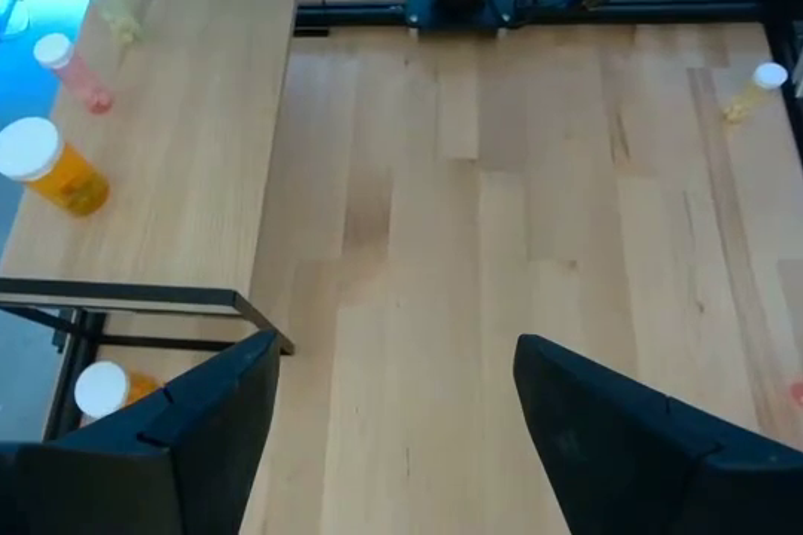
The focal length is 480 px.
(1) Does the hand have to go higher or lower in its camera image to point at the pinkish bottle near column 55, row 52? Format: JSON
Solution: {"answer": "up"}
(2) Does the hand have to go higher or lower in its camera image to point at the small orange bottle near column 39, row 161? Format: JSON
Solution: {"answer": "up"}
(3) Forward gap along the gripper's axis between gripper tips and the small orange bottle near column 39, row 161, in cm? Format: JSON
Solution: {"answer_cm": 22.8}
(4) Question for the scene: gripper goes 19cm ahead in its facing direction — is the pinkish bottle near column 55, row 52 still beyond it? Format: JSON
Solution: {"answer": true}
(5) Estimate the left/right move needed to align the gripper with the small orange bottle near column 39, row 161. (Unit: cm) Format: JSON Positive means right.
Solution: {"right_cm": -22.2}
